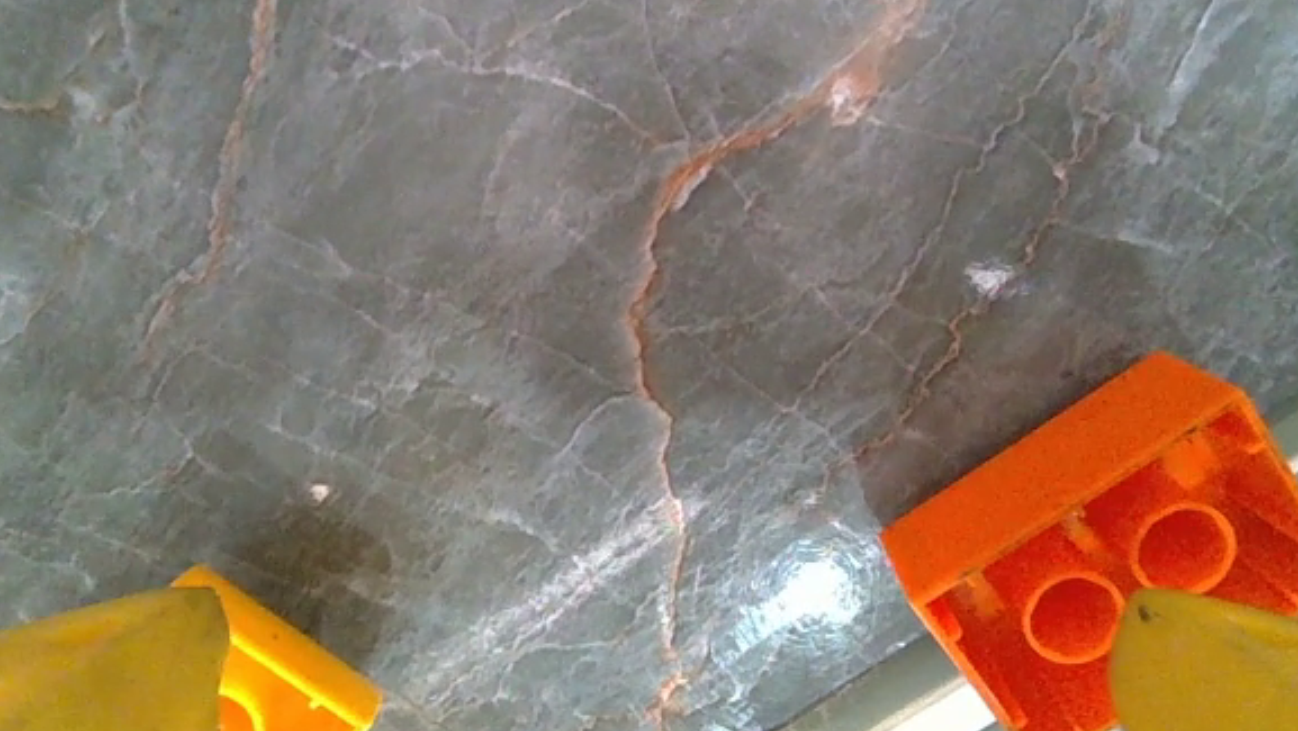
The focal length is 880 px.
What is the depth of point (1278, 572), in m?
0.130
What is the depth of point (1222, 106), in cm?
12.0
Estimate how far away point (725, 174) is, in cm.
12.2
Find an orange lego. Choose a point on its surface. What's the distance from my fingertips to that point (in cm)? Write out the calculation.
Where the fingertips would meet: at (674, 633), depth ≈ 9.3 cm
Orange lego: at (1159, 484), depth ≈ 12.2 cm
Forward = object depth − fingertip depth = 12.2 − 9.3 = 2.9 cm
Right of the fingertips ≈ 6.8 cm
Down from the fingertips ≈ -1.0 cm
Distance = √(forward² + right² + down²) = √(2.9² + 6.8² + (-1.0)²) = 7.5 cm
